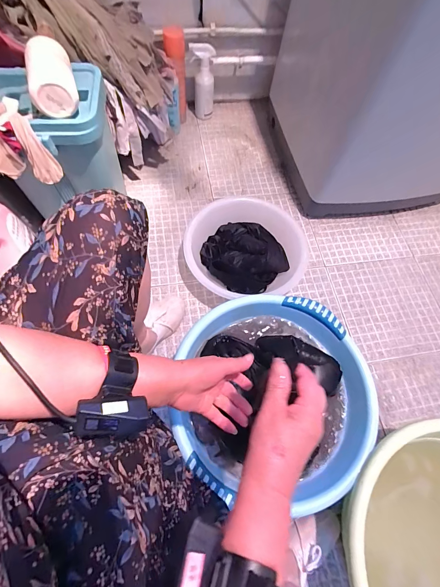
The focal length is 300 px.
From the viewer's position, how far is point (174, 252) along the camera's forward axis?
885 mm

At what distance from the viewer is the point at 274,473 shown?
275 mm

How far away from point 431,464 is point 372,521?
0.17 metres

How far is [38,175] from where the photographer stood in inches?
22.75

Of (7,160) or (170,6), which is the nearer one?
(7,160)

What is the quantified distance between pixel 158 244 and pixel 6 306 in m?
0.59

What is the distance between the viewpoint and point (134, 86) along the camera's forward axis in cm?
75.5

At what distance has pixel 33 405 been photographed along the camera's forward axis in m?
0.29

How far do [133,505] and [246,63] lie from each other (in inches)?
49.09

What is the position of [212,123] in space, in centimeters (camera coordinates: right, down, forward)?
(-3.0, -63.4, 111.3)

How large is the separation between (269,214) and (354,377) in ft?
1.62

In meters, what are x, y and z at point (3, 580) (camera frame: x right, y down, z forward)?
(-0.109, 0.144, 0.150)

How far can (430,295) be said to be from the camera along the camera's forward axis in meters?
0.88

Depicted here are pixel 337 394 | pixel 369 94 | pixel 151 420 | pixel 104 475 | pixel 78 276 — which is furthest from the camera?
pixel 369 94

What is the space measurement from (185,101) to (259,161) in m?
0.35

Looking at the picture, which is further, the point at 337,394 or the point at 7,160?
the point at 337,394

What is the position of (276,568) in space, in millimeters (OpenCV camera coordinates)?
(46, 224, 243)

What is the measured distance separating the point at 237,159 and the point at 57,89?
26.43 inches

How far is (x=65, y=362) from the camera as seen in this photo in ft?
1.04

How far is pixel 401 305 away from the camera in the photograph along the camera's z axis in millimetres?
859

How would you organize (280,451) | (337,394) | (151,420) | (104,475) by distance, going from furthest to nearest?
1. (337,394)
2. (151,420)
3. (104,475)
4. (280,451)

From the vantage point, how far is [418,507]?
1.808ft

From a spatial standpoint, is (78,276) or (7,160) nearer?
(78,276)
